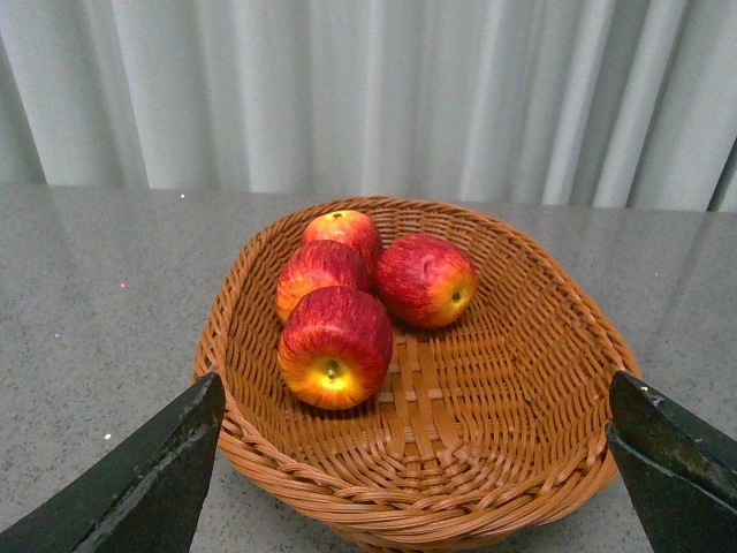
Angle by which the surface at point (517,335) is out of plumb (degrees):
34 deg
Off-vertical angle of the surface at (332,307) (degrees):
83 deg
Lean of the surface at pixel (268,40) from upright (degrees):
0 deg
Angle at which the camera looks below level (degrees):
29 deg
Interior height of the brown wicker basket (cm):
6.0 centimetres
